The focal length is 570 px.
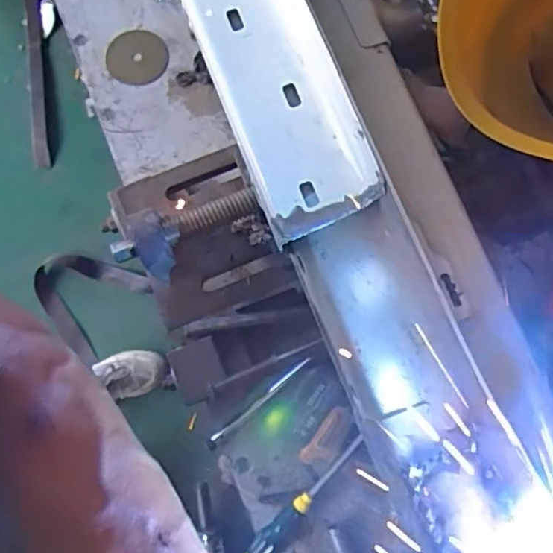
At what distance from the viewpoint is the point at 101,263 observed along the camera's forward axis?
143.9 cm

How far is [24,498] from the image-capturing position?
0.288 m

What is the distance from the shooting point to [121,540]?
276 millimetres

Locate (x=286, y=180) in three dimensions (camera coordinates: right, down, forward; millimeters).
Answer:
(7, -72, 423)

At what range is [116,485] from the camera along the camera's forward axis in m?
0.284

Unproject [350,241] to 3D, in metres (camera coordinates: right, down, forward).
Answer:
(0.054, -0.026, 0.418)

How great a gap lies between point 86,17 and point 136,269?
23.76 inches

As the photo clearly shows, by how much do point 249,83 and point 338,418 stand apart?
483 mm

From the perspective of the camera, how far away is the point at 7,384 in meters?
0.289

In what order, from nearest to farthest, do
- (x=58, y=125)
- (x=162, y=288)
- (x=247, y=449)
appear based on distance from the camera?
(x=162, y=288) → (x=247, y=449) → (x=58, y=125)

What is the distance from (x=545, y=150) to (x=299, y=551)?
0.655 metres

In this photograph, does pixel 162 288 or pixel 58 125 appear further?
pixel 58 125

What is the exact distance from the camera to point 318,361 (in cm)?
80.4

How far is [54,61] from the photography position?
1.648m

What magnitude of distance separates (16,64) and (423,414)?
1.740 m

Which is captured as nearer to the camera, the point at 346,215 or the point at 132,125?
the point at 346,215

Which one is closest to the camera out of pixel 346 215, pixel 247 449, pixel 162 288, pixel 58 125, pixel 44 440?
pixel 44 440

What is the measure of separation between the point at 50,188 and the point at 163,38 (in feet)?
2.363

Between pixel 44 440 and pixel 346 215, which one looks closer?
pixel 44 440

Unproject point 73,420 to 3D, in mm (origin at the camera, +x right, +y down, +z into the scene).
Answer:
(-104, 74, 290)

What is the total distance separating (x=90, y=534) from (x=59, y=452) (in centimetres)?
4.2

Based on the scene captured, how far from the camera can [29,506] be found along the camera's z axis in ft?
0.937

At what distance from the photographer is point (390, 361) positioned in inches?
16.02
